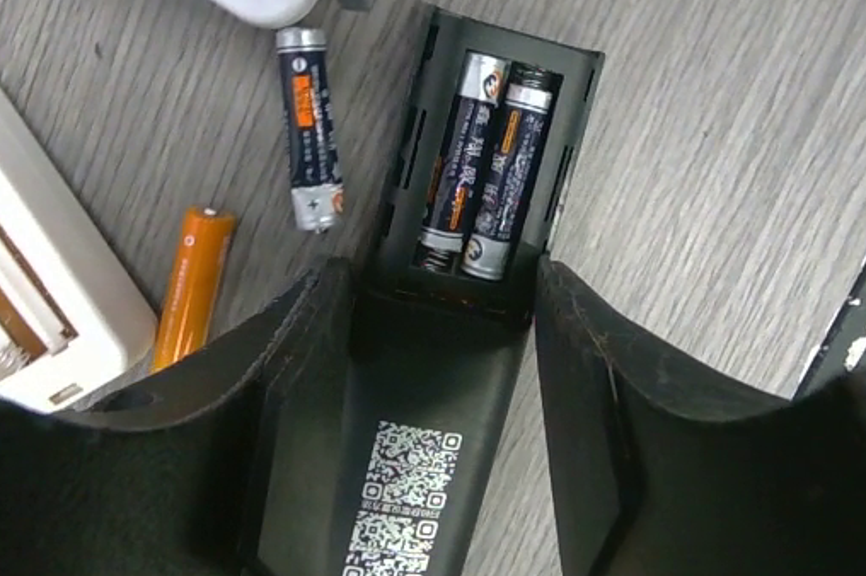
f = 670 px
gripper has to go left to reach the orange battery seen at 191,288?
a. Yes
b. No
a
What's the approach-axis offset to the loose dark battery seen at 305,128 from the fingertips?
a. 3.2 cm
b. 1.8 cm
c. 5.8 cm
b
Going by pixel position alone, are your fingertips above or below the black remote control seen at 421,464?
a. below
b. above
b
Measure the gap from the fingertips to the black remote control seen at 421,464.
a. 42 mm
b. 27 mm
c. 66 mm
a
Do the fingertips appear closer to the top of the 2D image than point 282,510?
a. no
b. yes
b
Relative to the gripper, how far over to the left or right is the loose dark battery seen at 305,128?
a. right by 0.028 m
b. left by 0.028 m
b
